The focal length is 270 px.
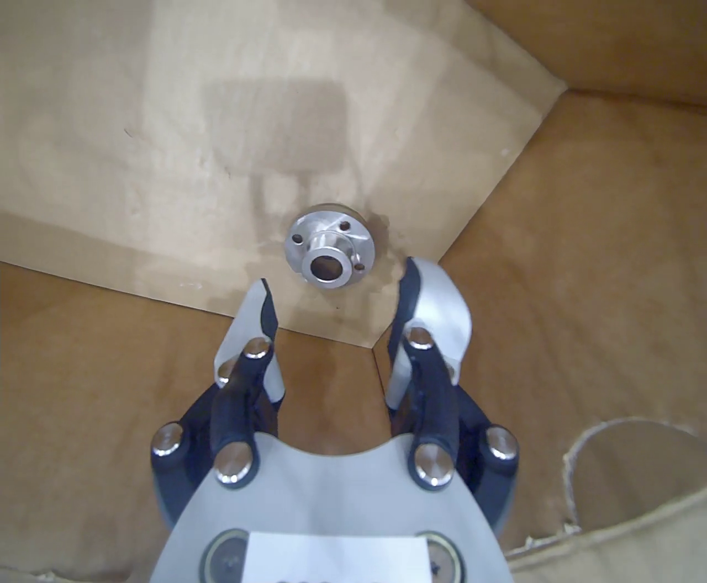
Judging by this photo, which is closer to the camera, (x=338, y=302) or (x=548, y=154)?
(x=548, y=154)

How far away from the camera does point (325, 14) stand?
4.14 inches

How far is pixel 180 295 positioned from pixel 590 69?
0.850 feet

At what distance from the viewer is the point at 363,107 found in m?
0.128

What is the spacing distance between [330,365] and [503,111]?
0.199 metres

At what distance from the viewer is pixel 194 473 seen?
6.1 cm

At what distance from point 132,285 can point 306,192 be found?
5.33 inches

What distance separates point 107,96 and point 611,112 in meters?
0.232

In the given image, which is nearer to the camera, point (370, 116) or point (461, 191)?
point (370, 116)

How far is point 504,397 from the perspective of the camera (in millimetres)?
120

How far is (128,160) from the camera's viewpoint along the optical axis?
13.1 centimetres

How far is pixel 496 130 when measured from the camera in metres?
0.138

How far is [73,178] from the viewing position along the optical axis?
132 millimetres

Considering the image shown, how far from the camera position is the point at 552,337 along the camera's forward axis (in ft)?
0.354

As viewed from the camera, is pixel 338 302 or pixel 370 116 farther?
pixel 338 302

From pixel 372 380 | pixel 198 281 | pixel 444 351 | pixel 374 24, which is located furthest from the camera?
pixel 372 380

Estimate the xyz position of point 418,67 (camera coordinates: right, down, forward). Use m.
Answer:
(0.037, -0.101, 0.119)

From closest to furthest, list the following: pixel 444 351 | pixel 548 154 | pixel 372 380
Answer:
pixel 444 351
pixel 548 154
pixel 372 380

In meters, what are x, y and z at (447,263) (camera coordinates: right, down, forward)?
(0.074, -0.012, 0.182)

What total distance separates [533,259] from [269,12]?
0.164 m

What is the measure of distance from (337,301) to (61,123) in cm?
18.2

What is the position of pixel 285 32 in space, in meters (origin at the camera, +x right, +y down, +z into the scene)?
(-0.024, -0.107, 0.108)

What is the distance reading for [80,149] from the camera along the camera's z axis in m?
0.125
